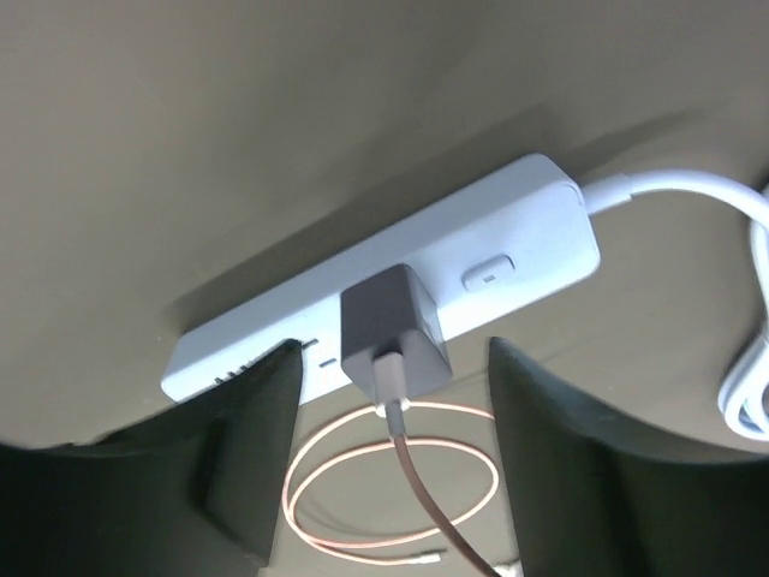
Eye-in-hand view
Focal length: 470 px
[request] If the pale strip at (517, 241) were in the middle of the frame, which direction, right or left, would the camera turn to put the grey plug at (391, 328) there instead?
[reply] left
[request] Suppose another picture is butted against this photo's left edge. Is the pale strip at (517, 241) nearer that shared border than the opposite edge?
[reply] no
